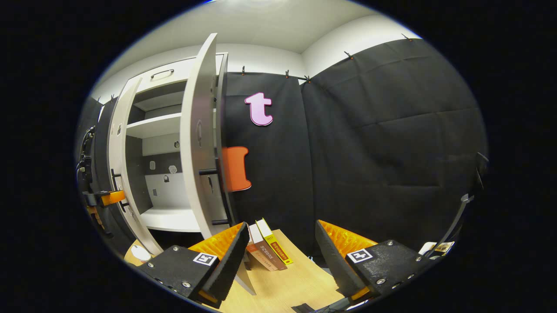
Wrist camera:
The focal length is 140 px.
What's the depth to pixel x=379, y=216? 0.611 m
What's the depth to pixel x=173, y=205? 0.566 m
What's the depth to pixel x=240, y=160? 0.840 m
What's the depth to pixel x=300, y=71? 1.383 m
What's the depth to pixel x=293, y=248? 0.642 m
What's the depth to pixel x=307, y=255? 1.053 m
